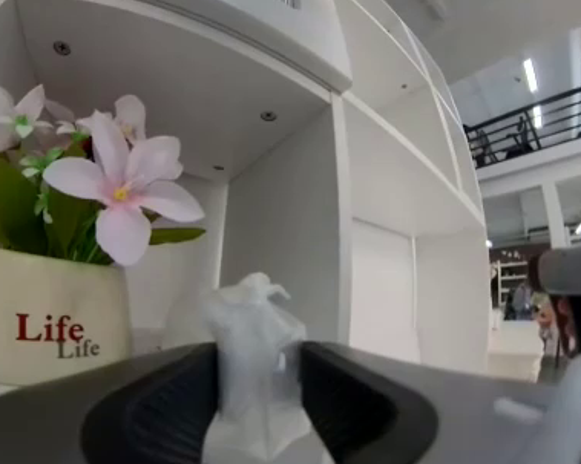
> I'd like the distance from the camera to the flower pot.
About 7.8 cm
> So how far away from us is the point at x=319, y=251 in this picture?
About 17.5 cm
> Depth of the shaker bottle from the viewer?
No shaker bottle in view, so I can't say.
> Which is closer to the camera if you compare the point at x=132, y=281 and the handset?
I don't see any handset in this image.
